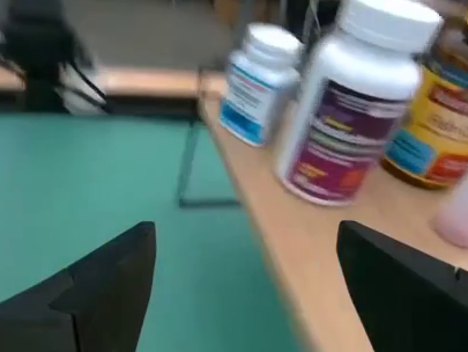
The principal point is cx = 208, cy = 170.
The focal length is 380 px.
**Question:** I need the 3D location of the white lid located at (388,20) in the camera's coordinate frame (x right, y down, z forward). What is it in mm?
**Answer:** [93, -78, 193]

